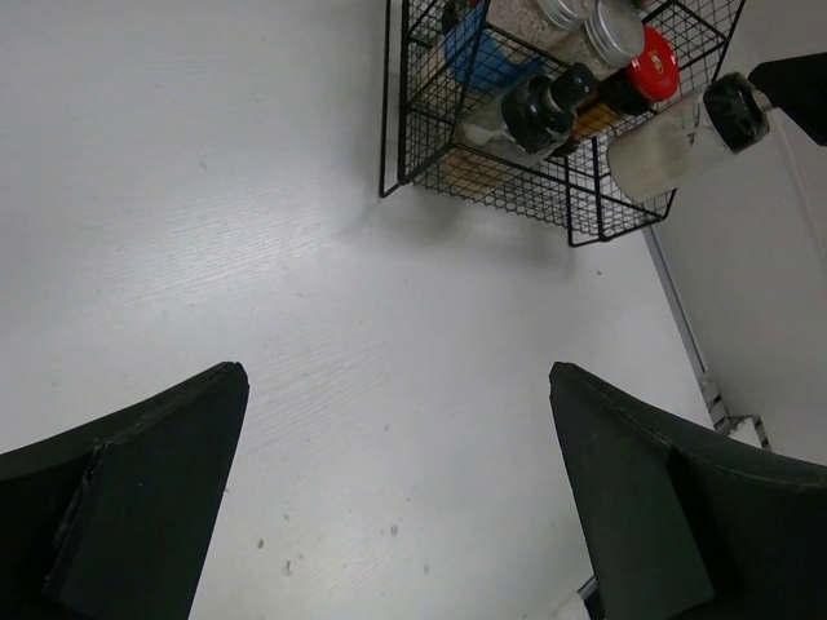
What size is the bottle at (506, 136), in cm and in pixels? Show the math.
Physical span ~ 14.0 cm
Edges: (446, 177), (593, 79)
Span in the image = sqrt((593 - 446)**2 + (177 - 79)**2) = 177 px
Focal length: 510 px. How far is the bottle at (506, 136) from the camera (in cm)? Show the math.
Depth = focal length * physical span / span in the image = 510 * 14.0 / 177 = 40.3 cm
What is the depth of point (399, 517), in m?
0.414
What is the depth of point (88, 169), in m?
0.341
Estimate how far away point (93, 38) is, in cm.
35.6
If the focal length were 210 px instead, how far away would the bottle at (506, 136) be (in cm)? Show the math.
Depth = focal length * physical span / span in the image = 210 * 14.0 / 177 = 16.6 cm
